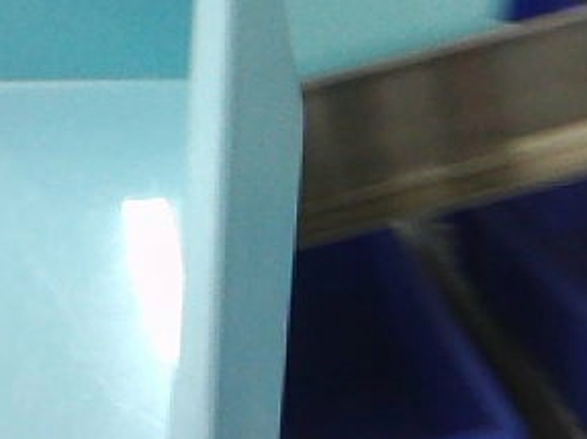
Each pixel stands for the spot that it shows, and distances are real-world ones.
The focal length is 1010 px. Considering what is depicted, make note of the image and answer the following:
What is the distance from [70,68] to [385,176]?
0.392 meters

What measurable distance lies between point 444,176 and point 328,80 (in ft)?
0.323

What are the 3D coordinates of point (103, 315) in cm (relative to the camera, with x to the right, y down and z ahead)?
(-4.3, 2.2, 22.6)

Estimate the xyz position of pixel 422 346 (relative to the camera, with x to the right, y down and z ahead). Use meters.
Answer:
(0.121, 0.120, 0.976)

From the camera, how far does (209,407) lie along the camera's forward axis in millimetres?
110

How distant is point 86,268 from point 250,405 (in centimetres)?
9.9

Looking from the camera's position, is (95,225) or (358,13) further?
(358,13)

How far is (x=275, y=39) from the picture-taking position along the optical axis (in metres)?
0.186

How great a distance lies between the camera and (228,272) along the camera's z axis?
0.123m

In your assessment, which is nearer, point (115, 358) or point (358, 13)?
point (115, 358)

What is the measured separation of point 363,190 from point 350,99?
62 millimetres

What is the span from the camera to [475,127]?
61.8 cm

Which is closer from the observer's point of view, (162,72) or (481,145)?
(162,72)

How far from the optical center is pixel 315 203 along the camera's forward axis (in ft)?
2.071

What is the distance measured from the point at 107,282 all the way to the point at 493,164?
438 mm

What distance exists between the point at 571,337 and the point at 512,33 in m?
0.448

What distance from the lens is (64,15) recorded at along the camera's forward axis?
24.6 cm

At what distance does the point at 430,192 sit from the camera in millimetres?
639

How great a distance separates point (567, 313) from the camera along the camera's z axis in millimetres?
958

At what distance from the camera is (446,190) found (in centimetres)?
64.1

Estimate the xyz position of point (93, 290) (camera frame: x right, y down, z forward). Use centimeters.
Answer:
(-4.6, 1.6, 22.8)
